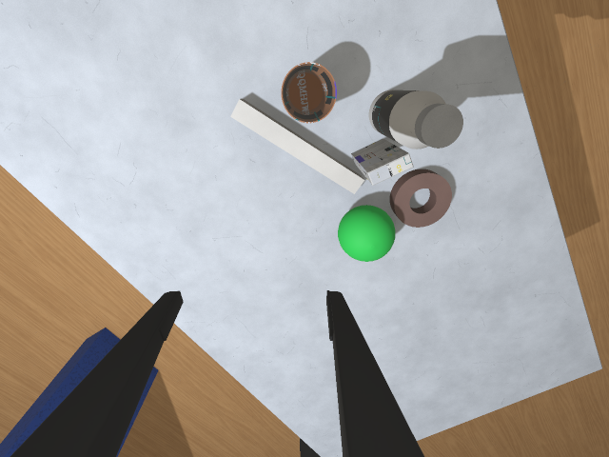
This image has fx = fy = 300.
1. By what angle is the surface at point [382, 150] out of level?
90 deg.
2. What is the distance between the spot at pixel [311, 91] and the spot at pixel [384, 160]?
113 mm.
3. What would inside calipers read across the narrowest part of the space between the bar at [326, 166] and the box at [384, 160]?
7 mm.
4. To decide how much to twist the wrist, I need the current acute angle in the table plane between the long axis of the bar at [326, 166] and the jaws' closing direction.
32 deg.
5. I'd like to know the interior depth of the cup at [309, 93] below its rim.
68 mm.
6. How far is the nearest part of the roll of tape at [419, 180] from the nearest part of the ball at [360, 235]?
11 mm.
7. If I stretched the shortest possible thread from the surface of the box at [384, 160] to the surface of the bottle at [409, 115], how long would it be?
4 mm.
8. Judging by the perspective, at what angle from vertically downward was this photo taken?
25 deg.
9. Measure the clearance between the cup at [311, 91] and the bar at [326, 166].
20 mm.
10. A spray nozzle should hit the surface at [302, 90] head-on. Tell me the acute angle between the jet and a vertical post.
0 deg.
